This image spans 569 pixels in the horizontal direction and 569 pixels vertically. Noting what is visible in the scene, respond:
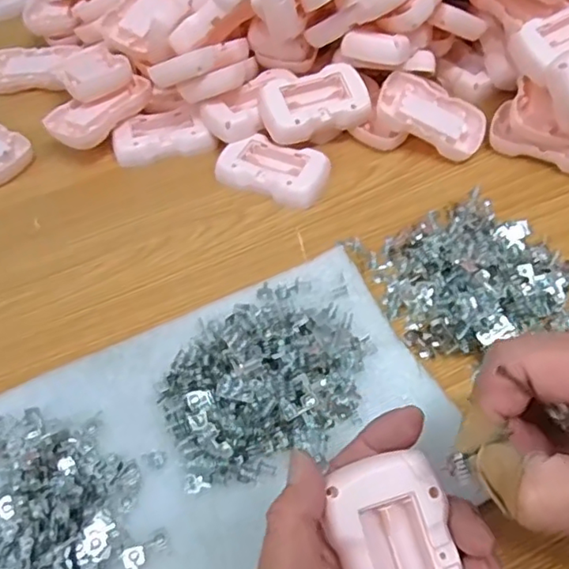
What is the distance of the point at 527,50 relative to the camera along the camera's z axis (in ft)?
1.460

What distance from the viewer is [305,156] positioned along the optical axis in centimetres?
47.3

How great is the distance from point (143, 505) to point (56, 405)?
0.083 m

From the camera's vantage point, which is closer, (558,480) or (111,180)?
(558,480)

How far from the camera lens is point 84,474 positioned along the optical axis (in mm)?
322

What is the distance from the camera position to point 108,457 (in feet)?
1.089

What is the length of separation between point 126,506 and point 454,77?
1.467ft

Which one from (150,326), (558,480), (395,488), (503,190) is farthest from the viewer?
(503,190)

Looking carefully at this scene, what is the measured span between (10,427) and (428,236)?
0.296 m

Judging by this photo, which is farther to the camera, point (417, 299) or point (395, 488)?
point (417, 299)

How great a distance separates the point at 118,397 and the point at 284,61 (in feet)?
1.064

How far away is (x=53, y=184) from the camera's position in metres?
0.483

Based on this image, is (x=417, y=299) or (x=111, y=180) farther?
(x=111, y=180)

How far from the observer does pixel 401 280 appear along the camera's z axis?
40.4cm

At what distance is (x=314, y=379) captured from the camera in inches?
13.32

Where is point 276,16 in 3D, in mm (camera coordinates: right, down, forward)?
(-7, -211, 465)

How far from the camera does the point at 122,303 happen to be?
0.409 m

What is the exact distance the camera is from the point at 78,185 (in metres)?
0.483

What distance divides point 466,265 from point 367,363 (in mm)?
93

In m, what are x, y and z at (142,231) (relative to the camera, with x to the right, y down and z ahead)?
(-0.108, -0.041, 0.451)

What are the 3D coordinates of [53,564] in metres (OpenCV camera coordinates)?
(-0.115, 0.140, 0.293)

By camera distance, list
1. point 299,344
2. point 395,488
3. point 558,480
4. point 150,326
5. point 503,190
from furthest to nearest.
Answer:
point 503,190 > point 150,326 > point 299,344 > point 395,488 > point 558,480

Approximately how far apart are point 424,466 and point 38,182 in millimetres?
388
